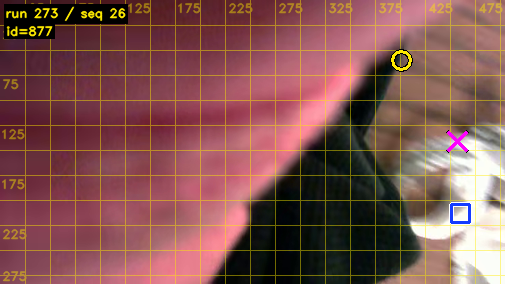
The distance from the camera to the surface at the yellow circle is 83 mm.
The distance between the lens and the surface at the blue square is 96 mm.
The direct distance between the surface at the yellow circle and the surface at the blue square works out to 63 mm.
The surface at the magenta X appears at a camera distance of 90 mm.
